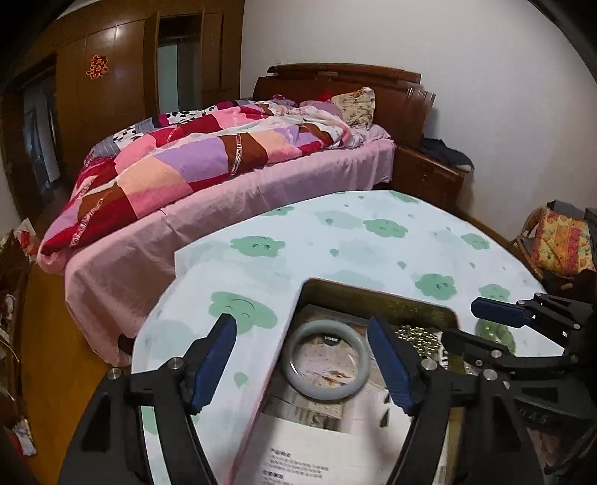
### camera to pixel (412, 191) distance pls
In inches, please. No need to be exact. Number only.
57

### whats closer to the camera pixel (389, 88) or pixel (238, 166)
pixel (238, 166)

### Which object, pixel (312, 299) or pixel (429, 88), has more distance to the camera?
pixel (429, 88)

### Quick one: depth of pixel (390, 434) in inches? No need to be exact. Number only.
5

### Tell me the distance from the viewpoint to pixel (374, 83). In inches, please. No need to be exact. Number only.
54

